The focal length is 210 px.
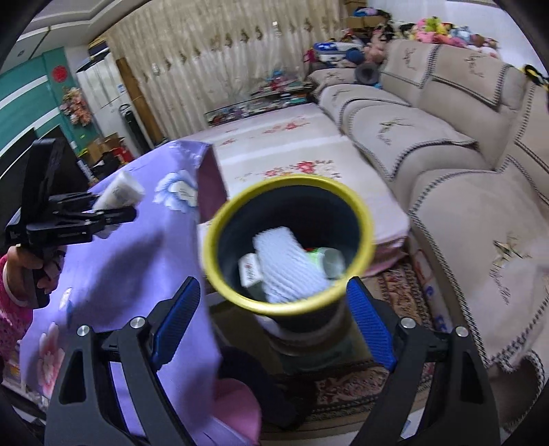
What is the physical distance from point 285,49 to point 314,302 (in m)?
2.888

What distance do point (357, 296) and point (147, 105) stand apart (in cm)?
321.6

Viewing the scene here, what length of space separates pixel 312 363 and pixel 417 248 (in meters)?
0.617

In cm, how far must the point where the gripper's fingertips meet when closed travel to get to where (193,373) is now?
12.5

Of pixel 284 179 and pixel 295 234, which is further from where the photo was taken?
pixel 295 234

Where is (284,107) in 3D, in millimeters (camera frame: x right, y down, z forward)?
(140, -1348, 2167)

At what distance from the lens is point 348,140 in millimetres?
1341

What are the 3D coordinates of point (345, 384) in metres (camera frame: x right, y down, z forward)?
(0.274, 0.600, 0.590)

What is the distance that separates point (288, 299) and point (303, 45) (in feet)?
9.445

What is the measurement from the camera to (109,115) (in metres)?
1.748

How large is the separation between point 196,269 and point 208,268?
0.64 inches

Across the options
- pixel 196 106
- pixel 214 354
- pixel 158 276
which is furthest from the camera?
pixel 196 106

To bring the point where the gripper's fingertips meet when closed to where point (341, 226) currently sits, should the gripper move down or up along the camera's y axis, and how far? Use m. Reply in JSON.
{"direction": "up", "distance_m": 0.033}

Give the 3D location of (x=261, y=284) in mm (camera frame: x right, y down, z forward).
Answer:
(-17, 89, 307)

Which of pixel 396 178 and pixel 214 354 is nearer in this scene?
pixel 214 354

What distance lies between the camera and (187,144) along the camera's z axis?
0.494 meters

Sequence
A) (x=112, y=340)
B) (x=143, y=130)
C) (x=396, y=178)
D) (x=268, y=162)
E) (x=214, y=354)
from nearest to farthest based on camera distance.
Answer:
(x=112, y=340), (x=214, y=354), (x=396, y=178), (x=268, y=162), (x=143, y=130)

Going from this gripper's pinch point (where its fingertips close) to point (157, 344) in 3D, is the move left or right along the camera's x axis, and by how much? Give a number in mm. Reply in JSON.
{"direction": "left", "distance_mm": 44}

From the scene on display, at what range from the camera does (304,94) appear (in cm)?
212.1

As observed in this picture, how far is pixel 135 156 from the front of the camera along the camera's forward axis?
2.176m

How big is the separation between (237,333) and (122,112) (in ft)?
8.265

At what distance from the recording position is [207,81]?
2225mm

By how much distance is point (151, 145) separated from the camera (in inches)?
87.77

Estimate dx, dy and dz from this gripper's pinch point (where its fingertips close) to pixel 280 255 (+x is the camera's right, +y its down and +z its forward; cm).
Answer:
(1.2, 1.2, 19.3)

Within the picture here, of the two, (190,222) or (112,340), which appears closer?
(112,340)

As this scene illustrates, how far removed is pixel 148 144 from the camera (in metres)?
2.142

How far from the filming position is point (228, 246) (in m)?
0.334
